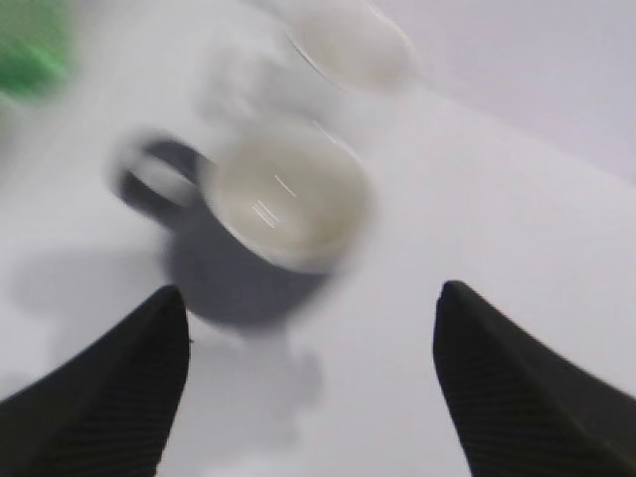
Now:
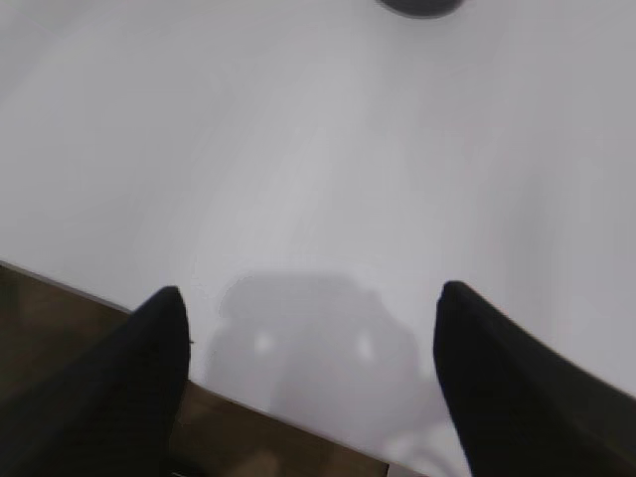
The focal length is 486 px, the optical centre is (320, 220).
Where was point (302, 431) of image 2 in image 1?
out of view
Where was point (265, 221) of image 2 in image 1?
out of view
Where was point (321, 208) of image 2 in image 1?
out of view
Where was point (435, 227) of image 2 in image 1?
out of view
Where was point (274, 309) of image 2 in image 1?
out of view
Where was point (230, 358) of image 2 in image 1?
out of view
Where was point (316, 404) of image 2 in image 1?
out of view
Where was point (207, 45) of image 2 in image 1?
out of view
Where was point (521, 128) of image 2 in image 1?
out of view
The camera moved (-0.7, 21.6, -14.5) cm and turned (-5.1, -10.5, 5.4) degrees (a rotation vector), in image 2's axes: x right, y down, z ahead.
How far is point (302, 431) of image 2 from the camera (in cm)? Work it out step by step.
Same point in image 1: out of view, so can't triangulate
Depth by eye ≈ 24.6 cm
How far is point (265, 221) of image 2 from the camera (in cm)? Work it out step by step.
Same point in image 1: out of view, so can't triangulate
Depth by eye ≈ 30.0 cm
